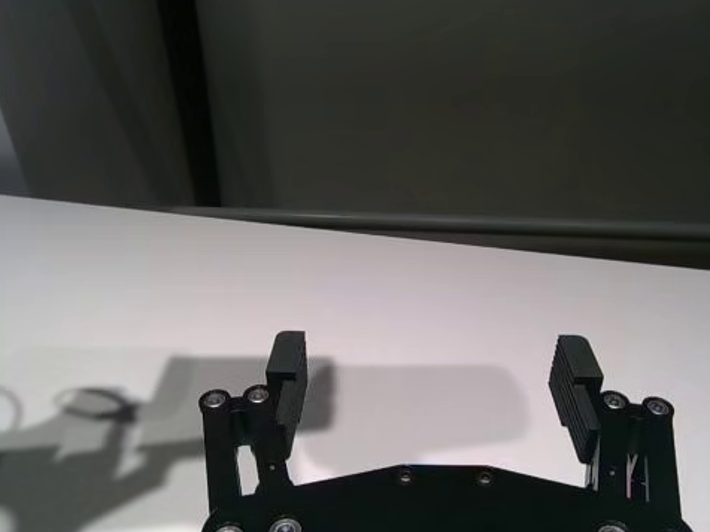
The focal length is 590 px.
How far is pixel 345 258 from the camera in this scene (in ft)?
1.463

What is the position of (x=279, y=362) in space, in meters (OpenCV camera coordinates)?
(-0.021, 0.027, 0.166)

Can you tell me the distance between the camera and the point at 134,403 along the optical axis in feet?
1.028

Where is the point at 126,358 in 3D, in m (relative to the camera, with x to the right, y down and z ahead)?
(-0.132, 0.054, 0.347)

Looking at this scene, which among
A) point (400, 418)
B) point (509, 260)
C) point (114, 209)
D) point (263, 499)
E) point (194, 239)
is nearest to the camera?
point (263, 499)

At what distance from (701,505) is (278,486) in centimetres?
20.8

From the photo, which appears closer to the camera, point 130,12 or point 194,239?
point 194,239

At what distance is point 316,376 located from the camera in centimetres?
32.7

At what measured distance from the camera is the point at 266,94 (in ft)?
2.966

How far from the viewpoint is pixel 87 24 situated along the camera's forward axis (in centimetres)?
71.8

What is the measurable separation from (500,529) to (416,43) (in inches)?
31.73

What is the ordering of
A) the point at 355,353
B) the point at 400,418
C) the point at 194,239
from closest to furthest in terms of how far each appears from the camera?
the point at 400,418
the point at 355,353
the point at 194,239

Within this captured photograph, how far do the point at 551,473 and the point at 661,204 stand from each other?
0.748m

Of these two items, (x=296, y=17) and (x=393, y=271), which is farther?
(x=296, y=17)

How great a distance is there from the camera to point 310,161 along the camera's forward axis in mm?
946

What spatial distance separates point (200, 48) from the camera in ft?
3.011

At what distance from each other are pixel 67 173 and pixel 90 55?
15.1cm

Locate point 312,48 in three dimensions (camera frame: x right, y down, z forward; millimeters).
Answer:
(-60, -313, 855)

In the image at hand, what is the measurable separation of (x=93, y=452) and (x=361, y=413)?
0.424 ft

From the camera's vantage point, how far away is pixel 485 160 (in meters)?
0.891

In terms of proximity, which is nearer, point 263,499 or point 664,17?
point 263,499

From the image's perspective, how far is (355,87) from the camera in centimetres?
87.0

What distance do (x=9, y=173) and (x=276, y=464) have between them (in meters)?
0.611
